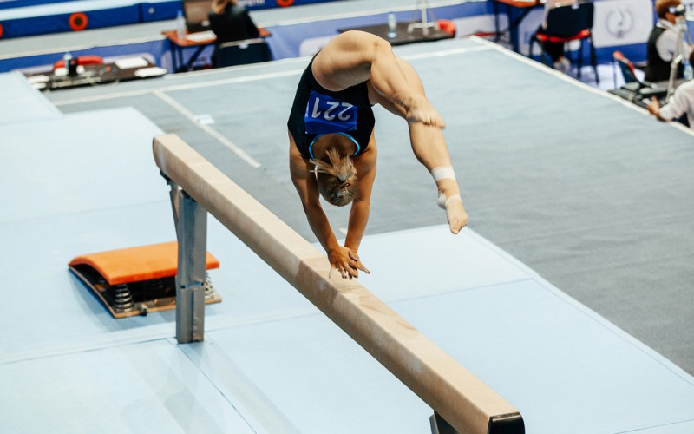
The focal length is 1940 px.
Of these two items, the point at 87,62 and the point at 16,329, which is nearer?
the point at 16,329

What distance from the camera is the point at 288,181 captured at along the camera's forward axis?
13156 millimetres

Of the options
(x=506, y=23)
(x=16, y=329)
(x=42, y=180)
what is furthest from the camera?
(x=506, y=23)

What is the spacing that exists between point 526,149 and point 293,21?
29.7 ft

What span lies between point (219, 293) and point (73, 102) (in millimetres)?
7595

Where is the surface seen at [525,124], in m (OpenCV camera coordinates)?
(1.38, -0.71, 14.98)

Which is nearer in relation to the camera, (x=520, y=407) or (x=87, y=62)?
(x=520, y=407)

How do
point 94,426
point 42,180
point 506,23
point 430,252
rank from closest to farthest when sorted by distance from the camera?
point 94,426
point 430,252
point 42,180
point 506,23

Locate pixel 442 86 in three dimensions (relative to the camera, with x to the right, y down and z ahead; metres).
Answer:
(0.83, -1.14, 16.89)

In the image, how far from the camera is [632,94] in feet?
53.9

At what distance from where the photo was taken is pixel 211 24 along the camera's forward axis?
20.0 metres

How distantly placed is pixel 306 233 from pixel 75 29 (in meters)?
11.9

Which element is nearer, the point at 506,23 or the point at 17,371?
the point at 17,371

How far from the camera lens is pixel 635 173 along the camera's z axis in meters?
12.9

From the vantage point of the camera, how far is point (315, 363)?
8.26 metres

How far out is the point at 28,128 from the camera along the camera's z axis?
48.0ft

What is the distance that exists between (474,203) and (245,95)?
499 cm

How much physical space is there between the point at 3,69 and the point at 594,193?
975 cm

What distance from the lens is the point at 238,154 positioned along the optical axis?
14.1 meters

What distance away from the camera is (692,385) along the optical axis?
7863mm

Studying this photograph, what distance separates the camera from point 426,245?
10680mm

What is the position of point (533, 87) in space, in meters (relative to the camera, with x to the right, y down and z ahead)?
(1.60, -1.11, 16.66)

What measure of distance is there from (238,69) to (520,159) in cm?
555
